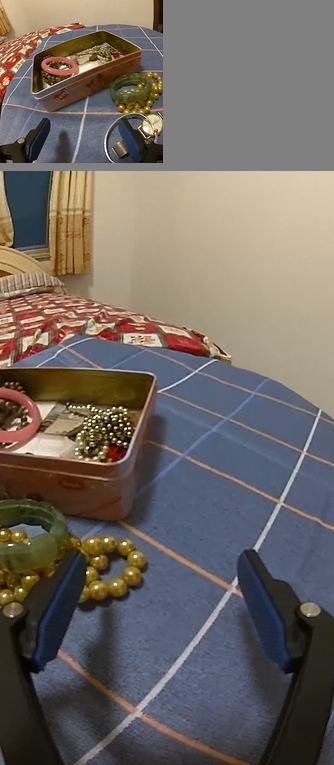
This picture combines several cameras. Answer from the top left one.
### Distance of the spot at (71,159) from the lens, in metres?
approximately 0.099 m

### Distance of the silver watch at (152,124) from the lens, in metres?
approximately 0.102 m

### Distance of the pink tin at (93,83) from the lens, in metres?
approximately 0.160 m

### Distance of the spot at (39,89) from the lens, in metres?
approximately 0.186 m

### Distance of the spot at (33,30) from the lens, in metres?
approximately 2.059 m

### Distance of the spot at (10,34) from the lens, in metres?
approximately 1.735 m

